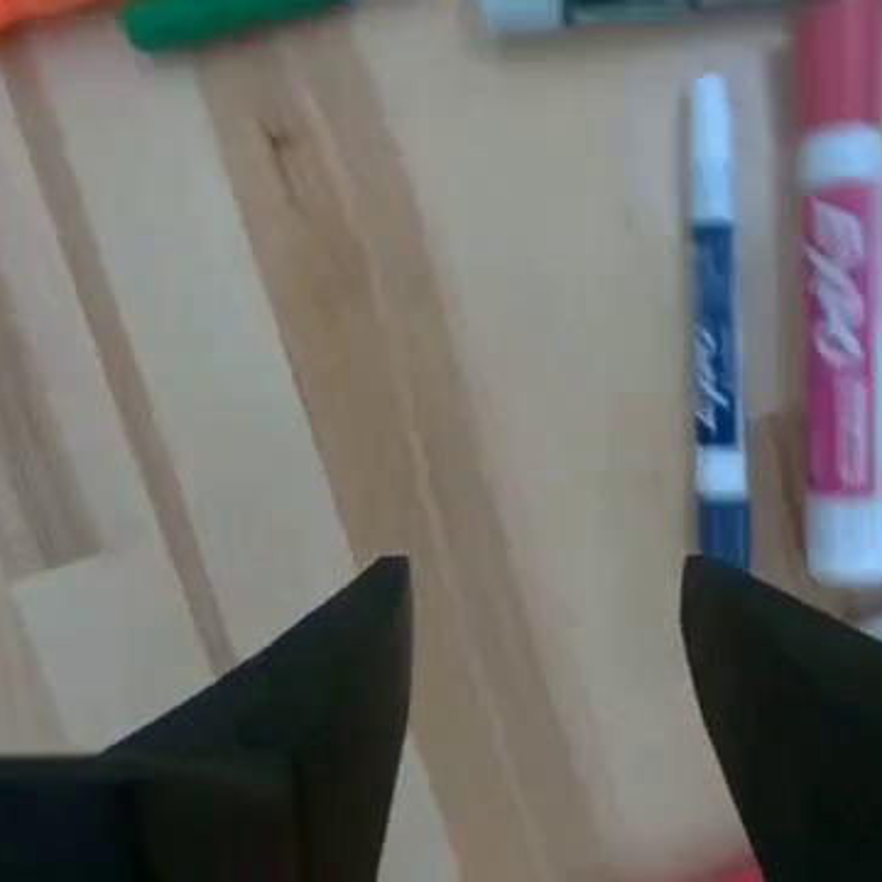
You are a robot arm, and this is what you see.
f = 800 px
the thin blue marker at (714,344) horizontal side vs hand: right
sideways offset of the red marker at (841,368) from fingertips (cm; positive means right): 6.6
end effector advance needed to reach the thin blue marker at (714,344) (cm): 7.1
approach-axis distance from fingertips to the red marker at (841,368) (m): 0.063
